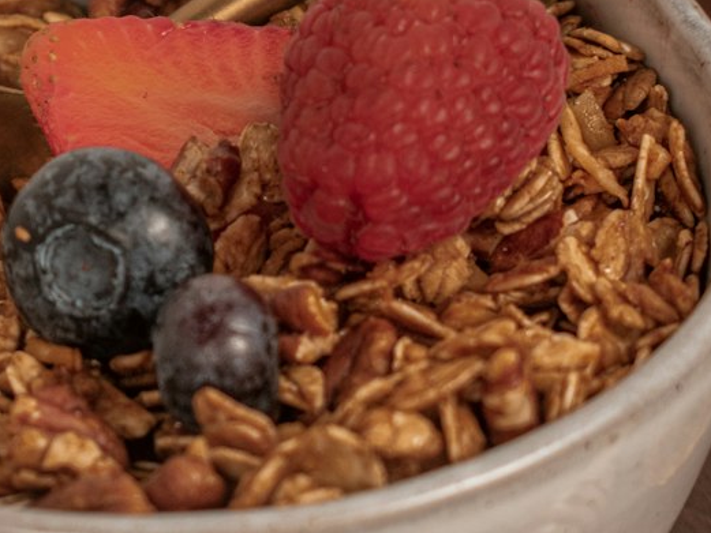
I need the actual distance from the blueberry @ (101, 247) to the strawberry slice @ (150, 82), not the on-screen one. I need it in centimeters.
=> 3.3 cm
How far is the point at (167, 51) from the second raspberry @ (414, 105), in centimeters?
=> 4.0 cm
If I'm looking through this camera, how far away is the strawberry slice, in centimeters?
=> 31.0 cm
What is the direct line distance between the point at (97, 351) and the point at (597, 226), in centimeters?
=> 4.7 cm
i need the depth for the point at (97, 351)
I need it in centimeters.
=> 28.6 cm
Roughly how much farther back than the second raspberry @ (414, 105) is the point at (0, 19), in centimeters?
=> 5.7 cm
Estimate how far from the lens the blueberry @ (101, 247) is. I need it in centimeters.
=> 28.1 cm
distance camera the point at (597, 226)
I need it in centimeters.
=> 29.1 cm
